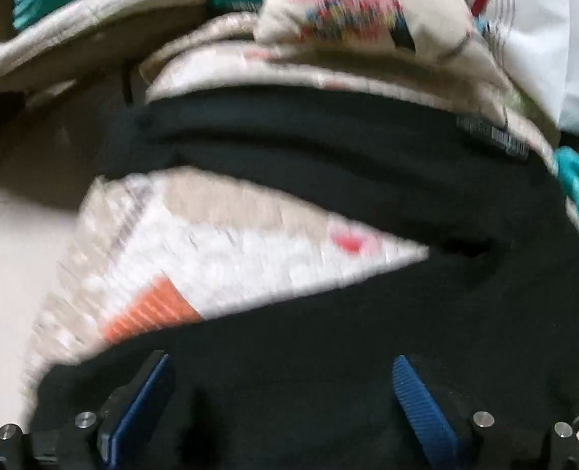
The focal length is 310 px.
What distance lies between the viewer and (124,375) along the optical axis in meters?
0.124

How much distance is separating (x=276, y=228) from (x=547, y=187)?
363mm

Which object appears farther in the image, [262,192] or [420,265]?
[262,192]

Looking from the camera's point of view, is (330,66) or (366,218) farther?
(330,66)

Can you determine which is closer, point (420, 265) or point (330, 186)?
point (420, 265)

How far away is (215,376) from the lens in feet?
0.426

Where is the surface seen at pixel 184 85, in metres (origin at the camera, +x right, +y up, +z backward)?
(-0.115, 0.171, -0.310)

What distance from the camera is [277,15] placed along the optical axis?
318 mm

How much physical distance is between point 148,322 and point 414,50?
1.422ft

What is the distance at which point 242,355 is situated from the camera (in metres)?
0.138

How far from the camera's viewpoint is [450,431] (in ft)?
0.201

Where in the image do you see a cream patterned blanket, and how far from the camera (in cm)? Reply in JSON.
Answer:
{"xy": [235, 252], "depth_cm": 18.4}

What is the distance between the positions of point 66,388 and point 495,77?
23.14 inches

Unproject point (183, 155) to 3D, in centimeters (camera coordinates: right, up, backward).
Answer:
(-8.1, 6.3, -22.7)

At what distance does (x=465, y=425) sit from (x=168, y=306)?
15.1 cm

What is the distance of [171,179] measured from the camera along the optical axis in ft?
0.713

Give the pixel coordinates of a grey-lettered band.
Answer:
[493, 136]

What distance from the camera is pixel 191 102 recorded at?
0.271 m

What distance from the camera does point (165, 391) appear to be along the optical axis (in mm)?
97
